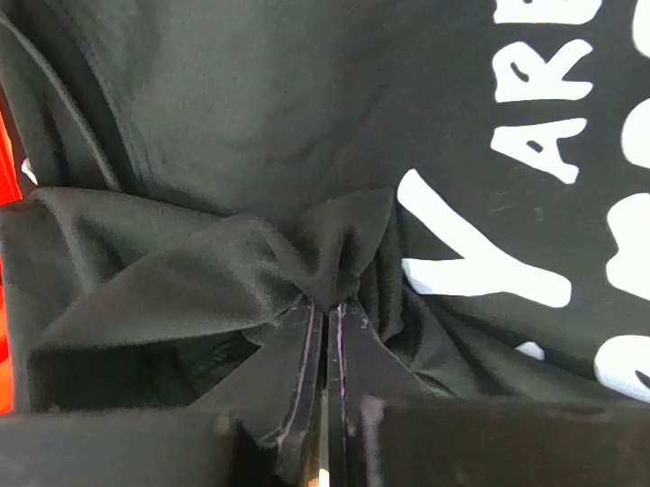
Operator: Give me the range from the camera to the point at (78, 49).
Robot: 20.9 cm
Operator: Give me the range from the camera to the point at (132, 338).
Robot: 15.6 cm
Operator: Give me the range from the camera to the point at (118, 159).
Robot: 22.6 cm
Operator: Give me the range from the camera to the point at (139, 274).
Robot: 16.6 cm
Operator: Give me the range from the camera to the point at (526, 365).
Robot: 15.9 cm
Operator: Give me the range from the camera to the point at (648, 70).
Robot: 11.3 cm
